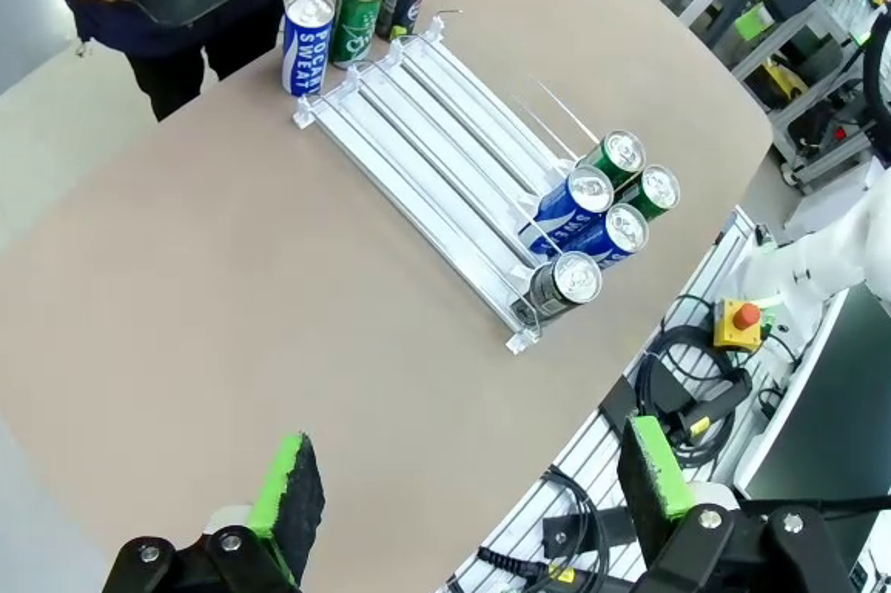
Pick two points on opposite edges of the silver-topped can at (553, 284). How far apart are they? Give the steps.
Real size ≈ 4.8 cm
Endpoints: (545, 265), (565, 310)
Apparent size = √((565 - 545)² + (310 - 265)²) = 49 px
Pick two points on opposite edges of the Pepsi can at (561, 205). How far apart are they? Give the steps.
Real size ≈ 5.0 cm
Endpoints: (550, 193), (582, 228)
Apparent size = √((582 - 550)² + (228 - 193)²) = 47 px
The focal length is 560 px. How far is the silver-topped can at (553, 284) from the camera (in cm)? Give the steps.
Distance = focal length · real size / apparent size = 560 · 4.8 / 49 = 54.9 cm
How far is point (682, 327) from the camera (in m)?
0.86
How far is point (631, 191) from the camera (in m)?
0.58
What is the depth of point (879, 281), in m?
0.61
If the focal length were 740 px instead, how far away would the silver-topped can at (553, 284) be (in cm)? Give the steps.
Distance = focal length · real size / apparent size = 740 · 4.8 / 49 = 72.5 cm
